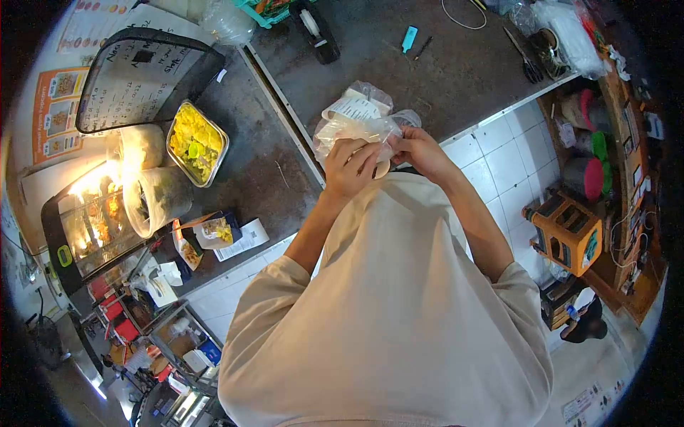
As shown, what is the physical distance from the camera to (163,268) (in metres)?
0.833

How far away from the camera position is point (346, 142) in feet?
1.067

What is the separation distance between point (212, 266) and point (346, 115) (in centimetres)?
78.0

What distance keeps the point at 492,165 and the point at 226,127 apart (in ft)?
4.912

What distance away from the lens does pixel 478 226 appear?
12.39 inches

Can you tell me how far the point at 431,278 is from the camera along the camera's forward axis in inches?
9.22

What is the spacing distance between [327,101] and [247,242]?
51.1 centimetres

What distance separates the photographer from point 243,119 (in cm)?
57.5

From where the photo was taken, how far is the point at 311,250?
16.21 inches

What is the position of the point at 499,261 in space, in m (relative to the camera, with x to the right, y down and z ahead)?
(0.280, 0.088, 0.299)

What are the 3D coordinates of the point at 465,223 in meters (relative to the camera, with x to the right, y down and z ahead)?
(0.217, 0.021, 0.330)

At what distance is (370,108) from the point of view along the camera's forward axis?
1.338 feet

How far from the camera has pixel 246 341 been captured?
23.3cm

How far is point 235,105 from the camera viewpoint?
564 millimetres

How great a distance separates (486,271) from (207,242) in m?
0.831

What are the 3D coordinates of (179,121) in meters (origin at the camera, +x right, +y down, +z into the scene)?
(-0.537, -0.304, 0.554)

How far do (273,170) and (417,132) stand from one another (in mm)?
429
